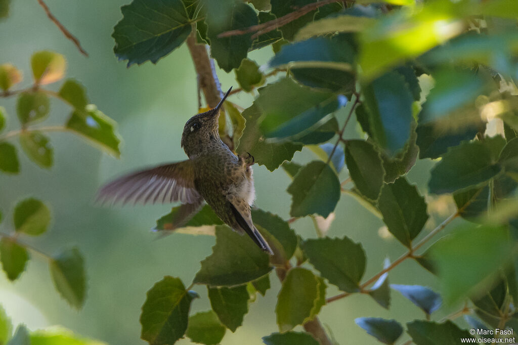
<question>Along the viewing direction, how far away is the sunlit leaf seen at (232, 261), in mm? A rough figure will do. Digits only.</question>
<answer>374</answer>
<question>Between the point at (492, 8) and the point at (182, 13), which is at greater depth?</question>
<answer>point at (182, 13)</answer>
<question>What distance separates the sunlit leaf seen at (232, 261) from the point at (182, 13), in mm? A rough figure will do. Digits only.</question>
<answer>118</answer>
<question>What is the distance between the camera and the point at (229, 211), in mm? A rough figure will do. Digits only.</question>
<answer>462</answer>
<question>So how far away from us is the point at (160, 1) in this picture, in mm? A rough figure will do. Digits only.</question>
<answer>345</answer>
<question>Please determine how far apart the point at (492, 8) and the point at (229, 211) are. [mm] A rough figure will do. Digits only.</question>
<answer>260</answer>
